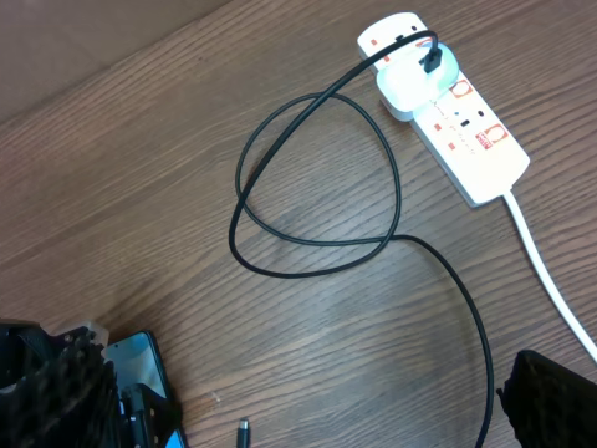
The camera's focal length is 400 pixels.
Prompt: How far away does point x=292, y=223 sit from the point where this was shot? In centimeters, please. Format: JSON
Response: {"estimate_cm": 40.8}

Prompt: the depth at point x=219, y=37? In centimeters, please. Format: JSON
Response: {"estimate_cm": 45.7}

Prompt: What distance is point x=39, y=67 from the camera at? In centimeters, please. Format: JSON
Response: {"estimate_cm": 45.0}

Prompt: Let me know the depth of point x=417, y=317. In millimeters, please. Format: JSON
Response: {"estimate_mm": 371}

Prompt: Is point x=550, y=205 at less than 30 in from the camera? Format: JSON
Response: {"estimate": true}

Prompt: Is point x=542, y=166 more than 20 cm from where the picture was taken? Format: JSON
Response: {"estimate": true}

